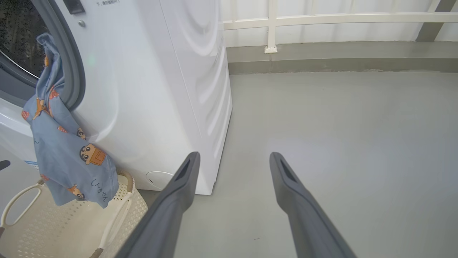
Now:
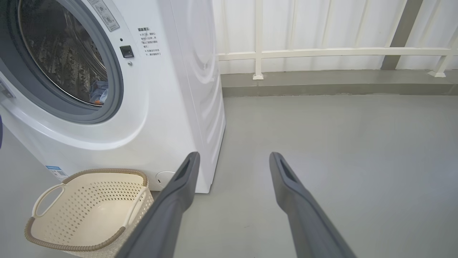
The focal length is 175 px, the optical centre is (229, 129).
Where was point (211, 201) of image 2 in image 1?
[214, 203]
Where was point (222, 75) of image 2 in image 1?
[227, 48]
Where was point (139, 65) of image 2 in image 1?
[93, 25]
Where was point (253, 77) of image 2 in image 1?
[265, 50]
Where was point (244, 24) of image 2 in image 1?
out of view
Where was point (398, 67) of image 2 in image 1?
[437, 38]
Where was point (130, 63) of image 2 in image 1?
[82, 24]
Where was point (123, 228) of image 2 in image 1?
[101, 250]
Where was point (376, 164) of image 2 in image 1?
[419, 161]
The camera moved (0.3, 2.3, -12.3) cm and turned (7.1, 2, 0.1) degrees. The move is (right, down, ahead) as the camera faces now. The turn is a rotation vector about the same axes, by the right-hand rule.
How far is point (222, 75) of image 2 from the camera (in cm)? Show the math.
Match in image 1: (227, 48)
Lens distortion: small
With the camera's turn undone = (227, 48) rotated by (-7.1, -2, -0.1) degrees = (221, 73)
Parallax in y = 73 - 75 = -2 px, too small to triangulate
Depth by eye ≈ 121.1 cm
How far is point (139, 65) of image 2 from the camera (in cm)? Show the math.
Match in image 1: (93, 25)
Lens distortion: too large to triangulate
Depth by eye ≈ 33.6 cm
